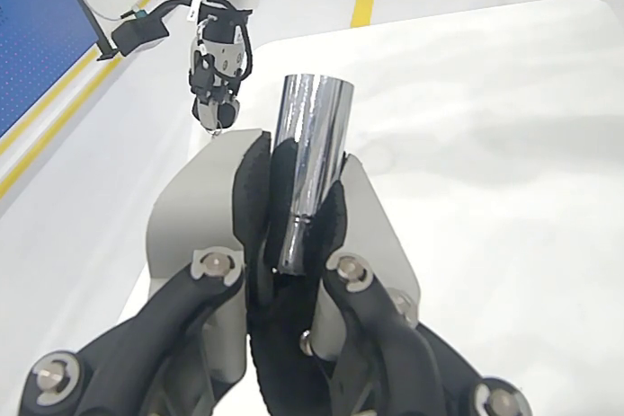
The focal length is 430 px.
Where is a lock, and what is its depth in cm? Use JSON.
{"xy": [311, 163], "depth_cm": 11.5}
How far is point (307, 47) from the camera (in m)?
0.813
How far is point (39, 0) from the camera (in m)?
2.439
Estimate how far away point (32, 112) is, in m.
2.620
